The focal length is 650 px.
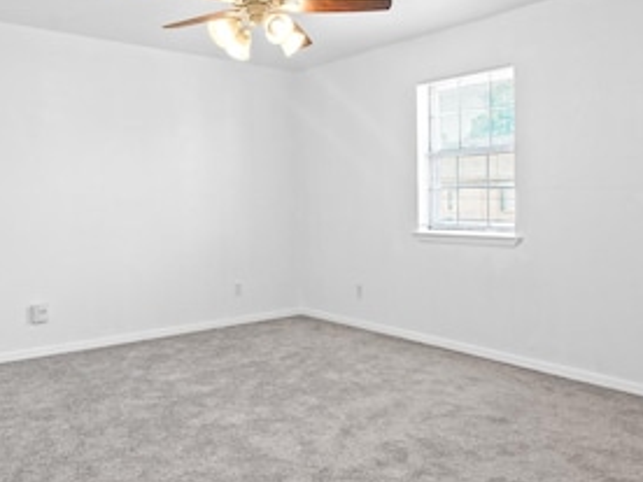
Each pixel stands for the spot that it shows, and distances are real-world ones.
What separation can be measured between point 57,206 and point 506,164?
10.9ft

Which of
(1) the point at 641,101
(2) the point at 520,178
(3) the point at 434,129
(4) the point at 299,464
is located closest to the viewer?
(4) the point at 299,464

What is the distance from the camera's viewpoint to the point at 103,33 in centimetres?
488

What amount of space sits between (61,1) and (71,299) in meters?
2.17

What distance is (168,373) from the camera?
430 cm

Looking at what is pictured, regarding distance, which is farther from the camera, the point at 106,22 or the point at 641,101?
the point at 106,22

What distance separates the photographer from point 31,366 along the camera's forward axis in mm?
4518

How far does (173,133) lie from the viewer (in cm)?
551

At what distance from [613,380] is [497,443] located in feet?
4.09

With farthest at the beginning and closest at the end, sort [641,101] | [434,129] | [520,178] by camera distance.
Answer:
[434,129] > [520,178] > [641,101]

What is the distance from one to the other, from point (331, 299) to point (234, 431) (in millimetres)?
2879

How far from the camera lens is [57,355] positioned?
190 inches

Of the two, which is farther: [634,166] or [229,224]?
[229,224]

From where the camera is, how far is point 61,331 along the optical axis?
4.93m

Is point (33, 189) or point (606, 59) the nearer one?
point (606, 59)

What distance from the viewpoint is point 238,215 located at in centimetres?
595

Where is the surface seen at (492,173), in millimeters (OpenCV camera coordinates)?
(1248, -501, 4704)

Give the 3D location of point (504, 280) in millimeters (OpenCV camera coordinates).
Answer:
(1265, 264, 4504)

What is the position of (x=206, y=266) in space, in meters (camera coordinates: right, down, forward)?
(-1.01, 0.21, 5.74)

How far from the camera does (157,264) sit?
5.44 m

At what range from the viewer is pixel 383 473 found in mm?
2738

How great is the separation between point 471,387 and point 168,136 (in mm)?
3212

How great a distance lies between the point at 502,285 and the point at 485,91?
142 centimetres
